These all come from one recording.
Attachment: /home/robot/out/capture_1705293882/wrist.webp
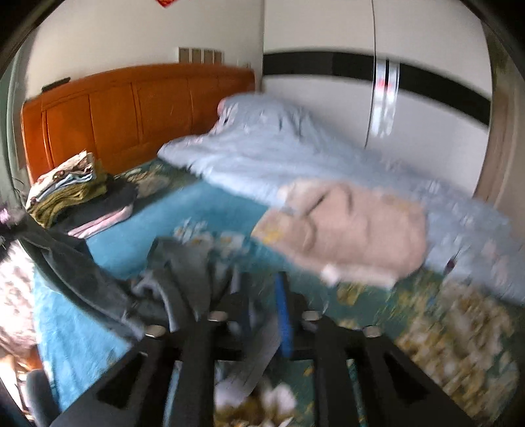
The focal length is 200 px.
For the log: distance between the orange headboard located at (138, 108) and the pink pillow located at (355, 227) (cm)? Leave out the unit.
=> 118.5
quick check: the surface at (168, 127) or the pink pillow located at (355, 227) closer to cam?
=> pink pillow located at (355, 227)
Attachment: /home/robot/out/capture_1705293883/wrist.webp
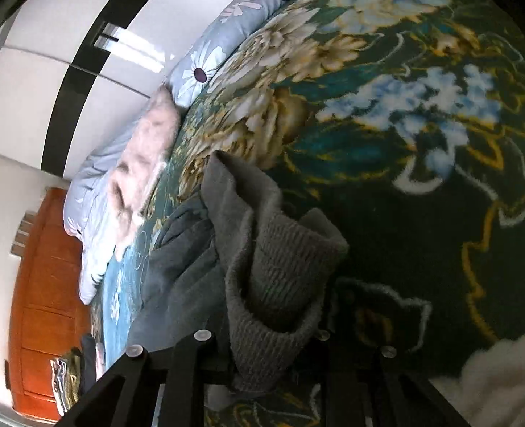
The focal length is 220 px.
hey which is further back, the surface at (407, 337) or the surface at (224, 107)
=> surface at (224, 107)
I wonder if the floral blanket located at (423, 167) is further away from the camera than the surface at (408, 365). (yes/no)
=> Yes
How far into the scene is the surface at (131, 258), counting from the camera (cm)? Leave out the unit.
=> 44.9
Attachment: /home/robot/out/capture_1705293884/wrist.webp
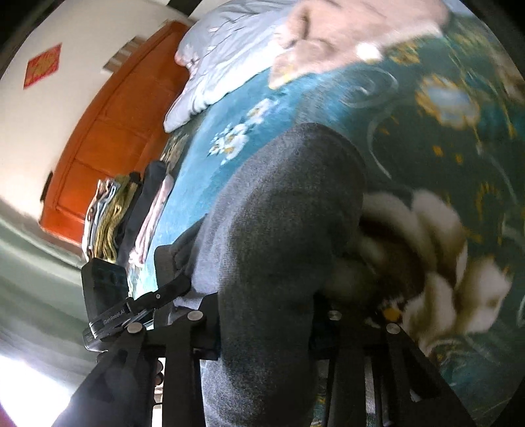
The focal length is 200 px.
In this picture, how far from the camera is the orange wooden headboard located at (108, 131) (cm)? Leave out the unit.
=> 78.8
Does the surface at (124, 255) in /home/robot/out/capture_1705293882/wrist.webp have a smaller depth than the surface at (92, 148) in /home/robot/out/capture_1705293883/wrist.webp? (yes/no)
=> Yes
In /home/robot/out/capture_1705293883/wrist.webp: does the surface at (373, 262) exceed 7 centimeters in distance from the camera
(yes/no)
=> Yes
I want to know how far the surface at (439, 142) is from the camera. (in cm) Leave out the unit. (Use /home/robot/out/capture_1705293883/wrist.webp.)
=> 8.5
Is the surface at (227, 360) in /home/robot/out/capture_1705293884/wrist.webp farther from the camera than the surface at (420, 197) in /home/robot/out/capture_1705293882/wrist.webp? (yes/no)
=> No
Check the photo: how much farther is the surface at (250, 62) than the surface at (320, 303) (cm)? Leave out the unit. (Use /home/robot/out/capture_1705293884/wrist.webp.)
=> 34.1
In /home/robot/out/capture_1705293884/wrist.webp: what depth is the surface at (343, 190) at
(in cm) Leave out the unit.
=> 10.1
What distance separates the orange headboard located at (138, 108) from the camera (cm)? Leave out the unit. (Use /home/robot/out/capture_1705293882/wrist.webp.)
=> 82.3
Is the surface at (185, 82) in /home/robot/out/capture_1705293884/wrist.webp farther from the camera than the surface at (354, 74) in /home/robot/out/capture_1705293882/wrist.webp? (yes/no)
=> No
